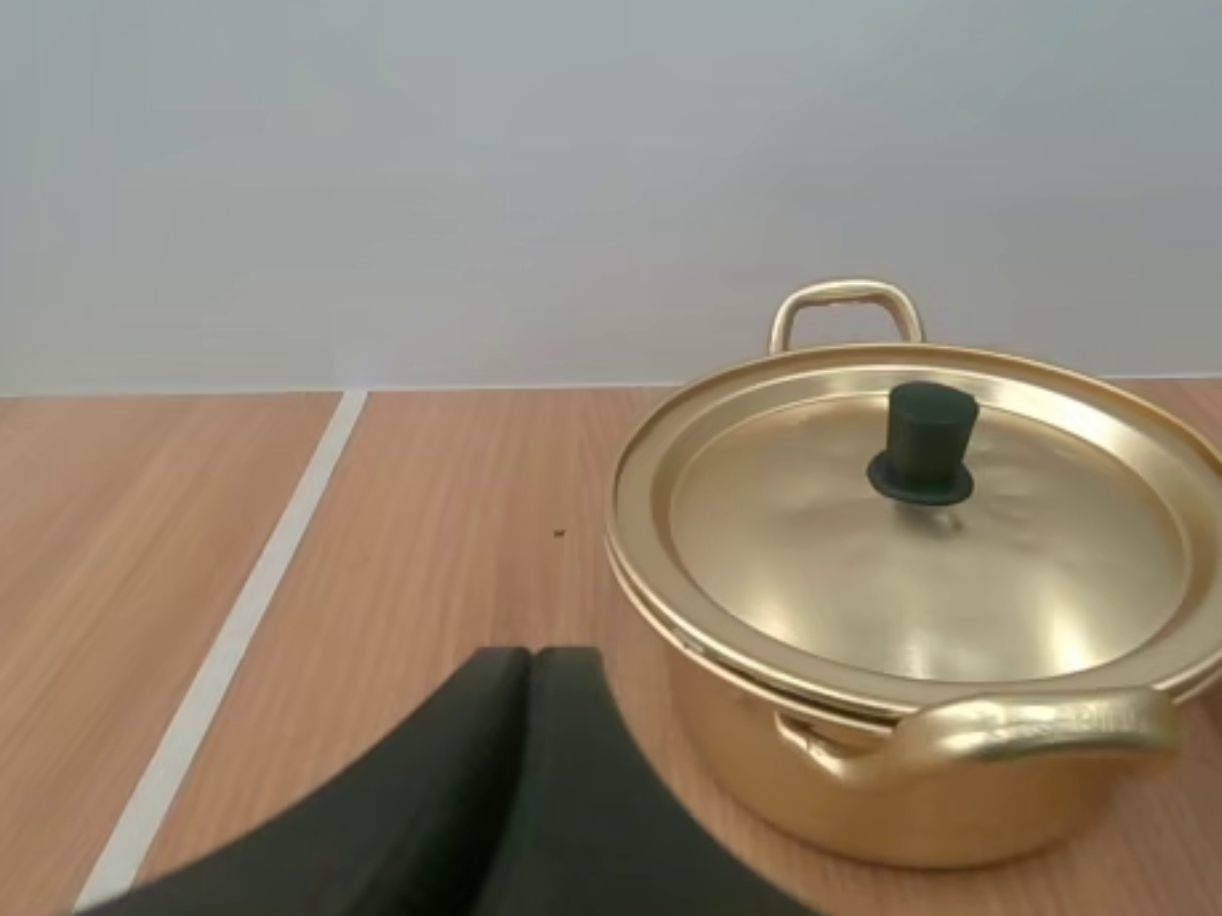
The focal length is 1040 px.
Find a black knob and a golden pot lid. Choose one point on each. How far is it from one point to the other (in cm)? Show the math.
Black knob: pixel (933, 419), depth ≈ 25.7 cm
Golden pot lid: pixel (874, 555), depth ≈ 25.1 cm
Difference in the image plane ≈ 3.7 cm
Depth difference = 25.7 − 25.1 = 0.6 cm
Distance = √(difference in the image plane² + depth difference²) = √(3.7² + 0.6²) = 3.7 cm
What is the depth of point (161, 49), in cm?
41.0
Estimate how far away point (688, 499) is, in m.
0.28
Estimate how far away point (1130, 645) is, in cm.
22.3
